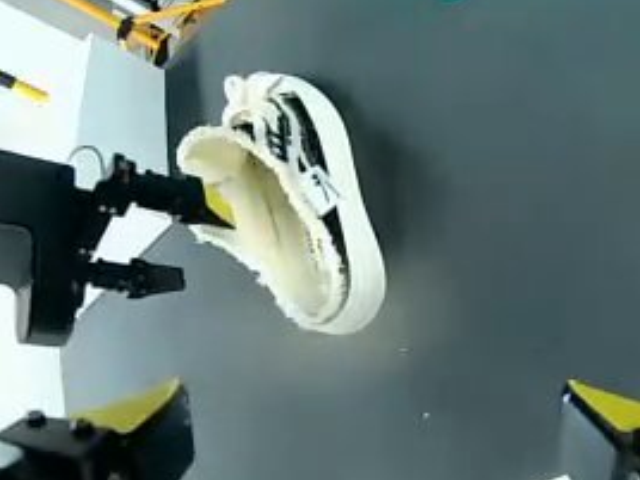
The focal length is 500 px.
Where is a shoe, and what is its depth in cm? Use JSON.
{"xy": [290, 211], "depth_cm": 37.1}
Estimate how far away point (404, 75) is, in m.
0.42
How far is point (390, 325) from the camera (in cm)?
36.3
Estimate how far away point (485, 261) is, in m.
0.33
